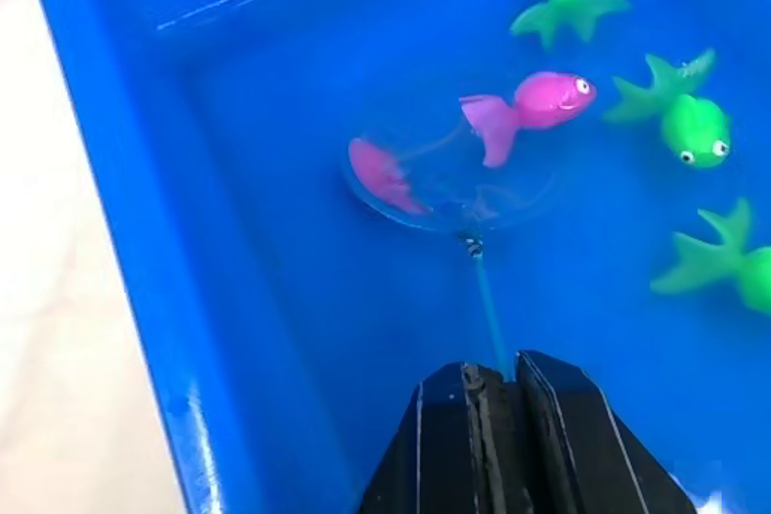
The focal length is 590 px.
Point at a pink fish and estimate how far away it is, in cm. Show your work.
Pixel: (550, 97)
Endpoints: (477, 133), (593, 86)
Apparent size = sqrt((593 - 477)**2 + (133 - 86)**2) = 125 px
True size ~ 3.5 cm
Depth = focal length * true size / apparent size = 590 * 3.5 / 125 = 16.5 cm
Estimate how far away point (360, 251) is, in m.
0.156
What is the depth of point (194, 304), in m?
0.105
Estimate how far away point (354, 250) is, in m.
0.156
